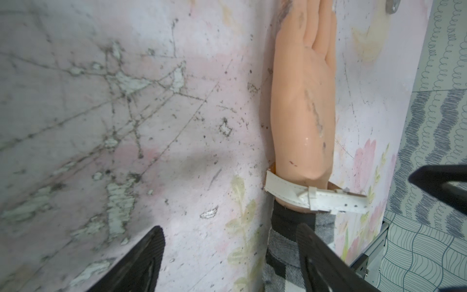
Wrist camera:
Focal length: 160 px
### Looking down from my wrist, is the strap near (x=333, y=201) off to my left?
No

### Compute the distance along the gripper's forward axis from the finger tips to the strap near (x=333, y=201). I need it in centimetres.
Roughly 2.1 cm

